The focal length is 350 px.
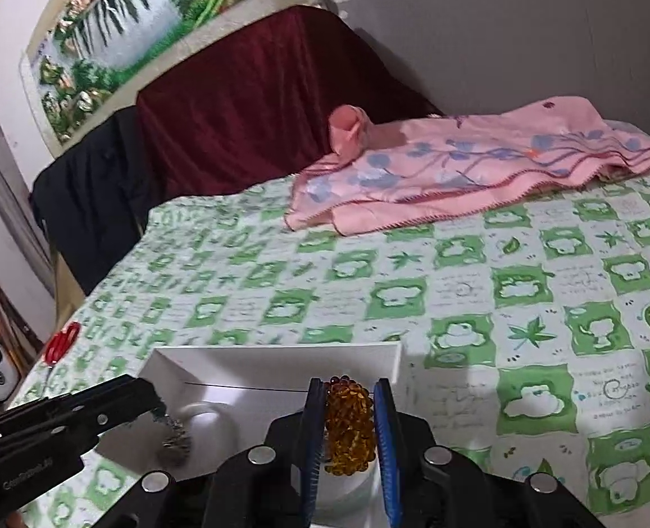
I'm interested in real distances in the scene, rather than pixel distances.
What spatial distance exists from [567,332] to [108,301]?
0.578 meters

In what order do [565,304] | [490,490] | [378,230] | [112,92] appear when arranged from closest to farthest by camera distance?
1. [490,490]
2. [565,304]
3. [378,230]
4. [112,92]

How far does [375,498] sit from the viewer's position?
10.5 cm

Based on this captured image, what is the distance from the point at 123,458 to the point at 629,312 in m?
0.349

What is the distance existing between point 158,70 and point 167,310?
70.4 cm

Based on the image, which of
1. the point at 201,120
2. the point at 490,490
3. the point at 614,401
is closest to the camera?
the point at 490,490

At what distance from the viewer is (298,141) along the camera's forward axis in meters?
0.537

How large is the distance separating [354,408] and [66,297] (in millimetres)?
1164

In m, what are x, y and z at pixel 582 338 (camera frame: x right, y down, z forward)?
(0.157, 0.041, 0.164)

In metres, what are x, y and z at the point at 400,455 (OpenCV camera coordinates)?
(0.017, 0.044, 0.069)

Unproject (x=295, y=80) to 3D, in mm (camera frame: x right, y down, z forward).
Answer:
(-50, -287, 484)

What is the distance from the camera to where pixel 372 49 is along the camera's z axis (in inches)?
22.67

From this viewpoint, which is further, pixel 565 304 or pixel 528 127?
pixel 528 127

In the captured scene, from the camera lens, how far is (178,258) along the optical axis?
48.0 cm

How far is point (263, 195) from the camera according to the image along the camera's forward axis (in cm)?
54.7

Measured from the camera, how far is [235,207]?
1.791ft

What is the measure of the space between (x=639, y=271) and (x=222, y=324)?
358 mm

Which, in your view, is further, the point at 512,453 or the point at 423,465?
the point at 512,453

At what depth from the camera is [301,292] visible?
0.303 metres

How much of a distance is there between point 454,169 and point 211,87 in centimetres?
43.9

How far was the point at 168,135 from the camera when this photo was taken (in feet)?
2.031

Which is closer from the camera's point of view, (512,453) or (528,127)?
(512,453)

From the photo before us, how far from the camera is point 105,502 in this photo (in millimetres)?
173
